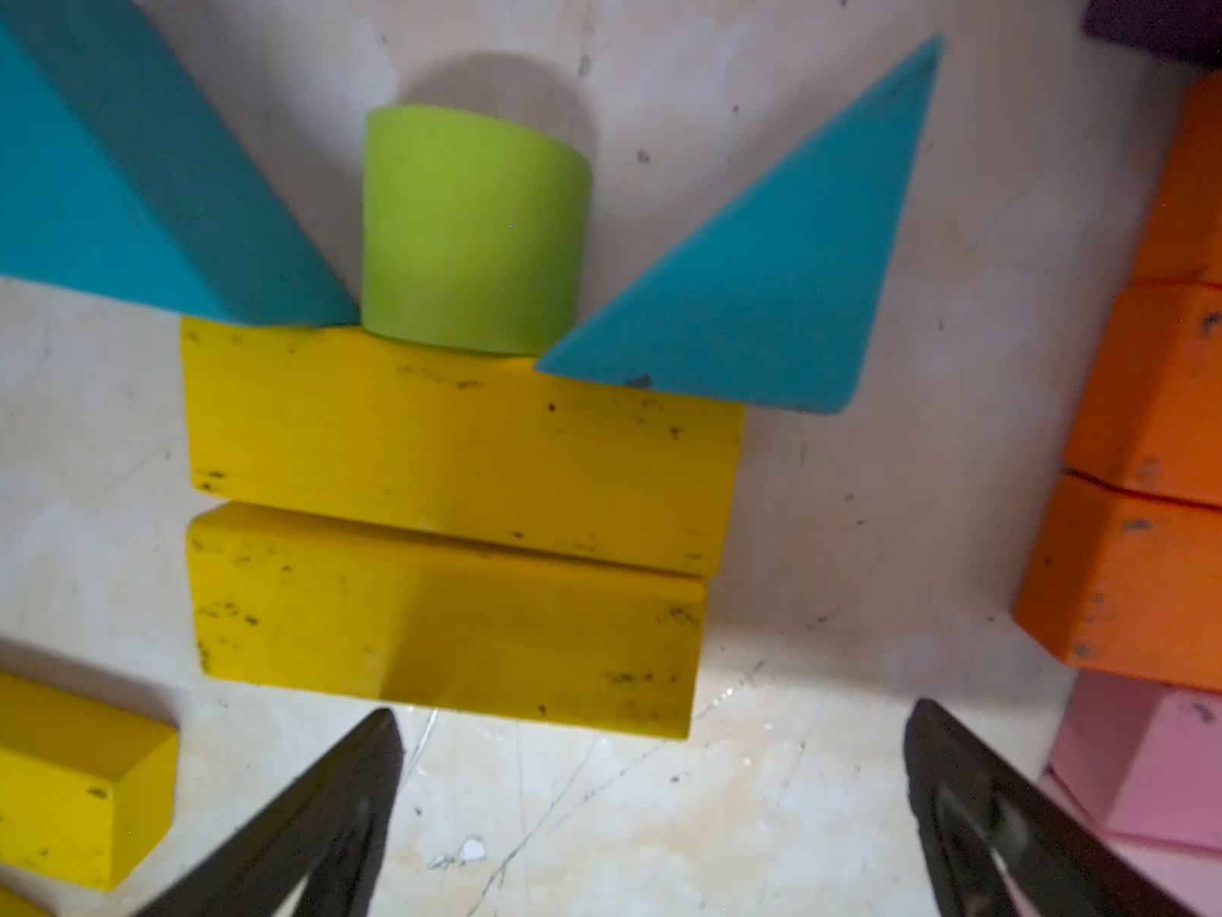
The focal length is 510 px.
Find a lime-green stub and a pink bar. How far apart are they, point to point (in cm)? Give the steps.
Lime-green stub: at (473, 231), depth ~ 7.5 cm
Pink bar: at (1214, 785), depth ~ 9.1 cm
Gap in the image plane ~ 15.3 cm
Depth gap = 9.1 - 7.5 = 1.6 cm
Distance = sqrt(gap in the image plane**2 + depth gap**2) = sqrt(15.3**2 + 1.6**2) = 15.4 cm
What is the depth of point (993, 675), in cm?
10.4
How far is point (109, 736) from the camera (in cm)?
10.9
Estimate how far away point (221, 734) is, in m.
0.116
